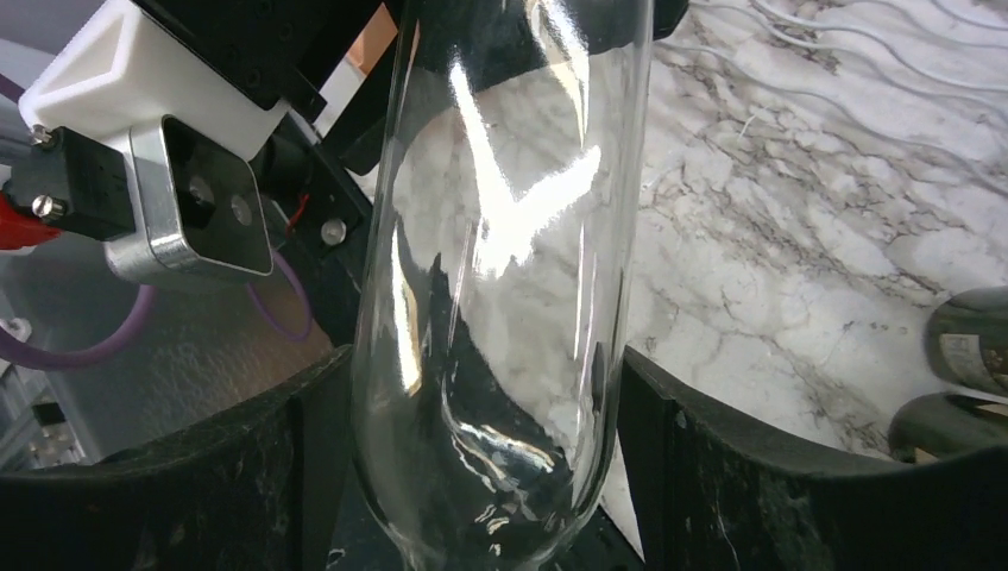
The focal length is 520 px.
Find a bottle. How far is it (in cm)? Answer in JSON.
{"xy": [968, 324], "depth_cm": 32.3}
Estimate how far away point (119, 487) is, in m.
0.055
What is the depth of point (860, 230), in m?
0.397
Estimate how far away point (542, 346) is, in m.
0.116
